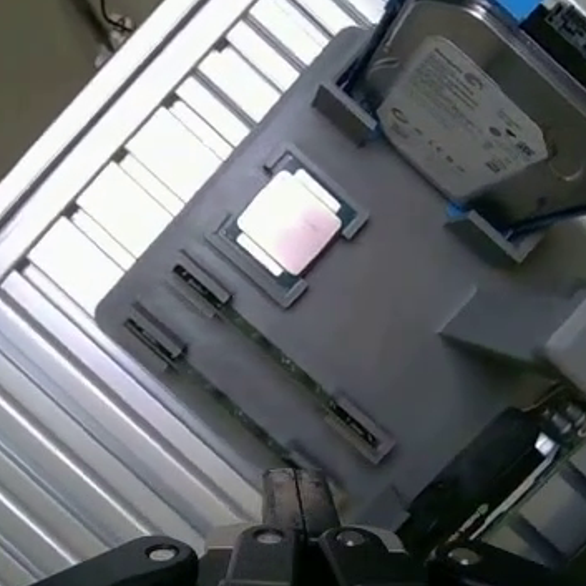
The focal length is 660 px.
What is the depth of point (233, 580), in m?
0.09
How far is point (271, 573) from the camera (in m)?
0.10
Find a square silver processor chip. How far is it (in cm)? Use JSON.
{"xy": [288, 224], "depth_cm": 32.9}
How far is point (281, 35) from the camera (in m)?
0.35
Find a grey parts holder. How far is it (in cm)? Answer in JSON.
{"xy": [288, 316], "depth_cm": 34.3}
